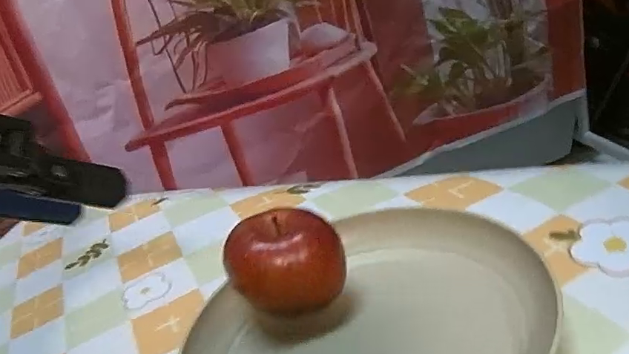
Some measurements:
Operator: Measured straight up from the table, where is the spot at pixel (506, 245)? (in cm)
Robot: Approx. 2.3cm
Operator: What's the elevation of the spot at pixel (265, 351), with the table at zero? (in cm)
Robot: Approx. 0.0cm
